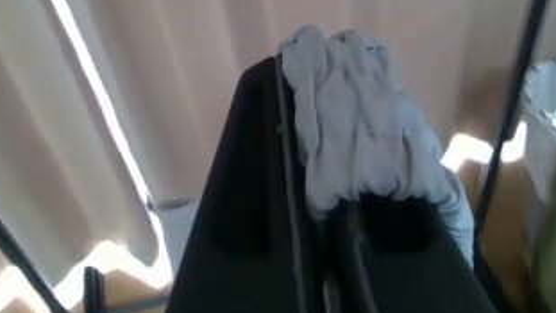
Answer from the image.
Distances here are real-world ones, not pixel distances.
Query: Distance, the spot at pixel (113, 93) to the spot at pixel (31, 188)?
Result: 27.9 centimetres
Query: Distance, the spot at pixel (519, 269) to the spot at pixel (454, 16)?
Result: 51.6 centimetres
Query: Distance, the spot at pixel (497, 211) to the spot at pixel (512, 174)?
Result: 10.5 centimetres
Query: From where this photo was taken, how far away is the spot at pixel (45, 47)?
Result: 79.2 centimetres
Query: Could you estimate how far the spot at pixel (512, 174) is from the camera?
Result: 130.4 centimetres
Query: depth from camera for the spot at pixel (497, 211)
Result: 125.4 centimetres
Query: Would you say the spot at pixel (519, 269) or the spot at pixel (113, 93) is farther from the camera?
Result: the spot at pixel (519, 269)
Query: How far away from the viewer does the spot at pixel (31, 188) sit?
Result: 103.2 centimetres
